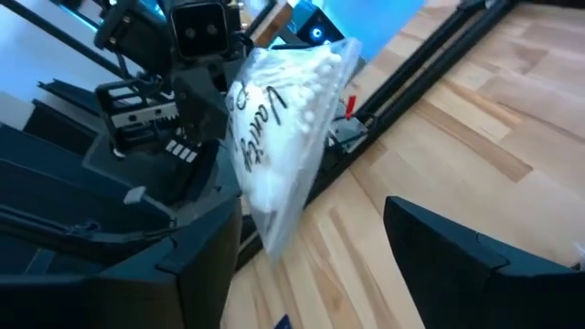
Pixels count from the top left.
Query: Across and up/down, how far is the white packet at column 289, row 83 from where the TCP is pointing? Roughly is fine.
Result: Shift 0.01m left and 0.04m up.
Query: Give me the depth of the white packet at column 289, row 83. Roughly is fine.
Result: The white packet at column 289, row 83 sits about 0.12m away.
